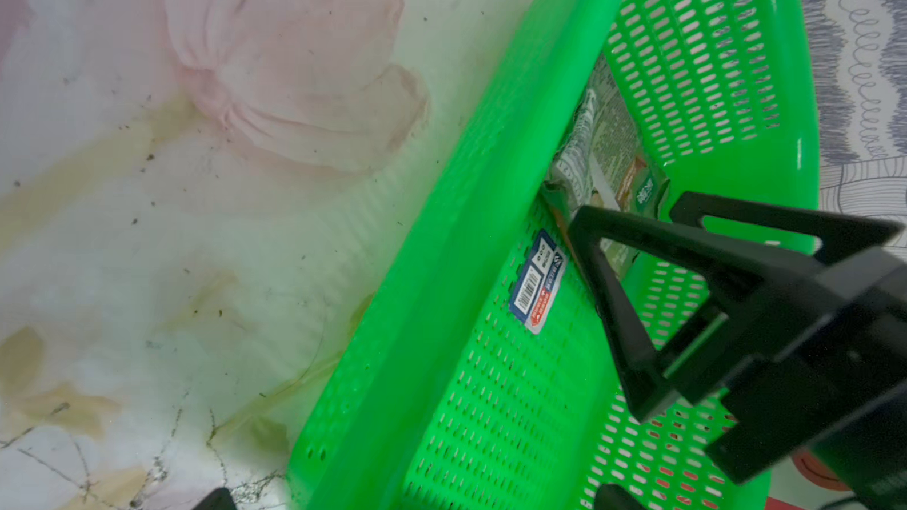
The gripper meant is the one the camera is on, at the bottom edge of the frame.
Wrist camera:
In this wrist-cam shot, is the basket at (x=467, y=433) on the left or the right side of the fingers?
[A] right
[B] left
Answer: A
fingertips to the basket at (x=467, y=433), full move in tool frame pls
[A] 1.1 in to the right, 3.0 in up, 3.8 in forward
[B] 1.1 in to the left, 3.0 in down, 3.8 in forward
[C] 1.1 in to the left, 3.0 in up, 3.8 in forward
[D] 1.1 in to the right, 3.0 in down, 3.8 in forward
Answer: D
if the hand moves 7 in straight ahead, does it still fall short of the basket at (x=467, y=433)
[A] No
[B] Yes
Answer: A
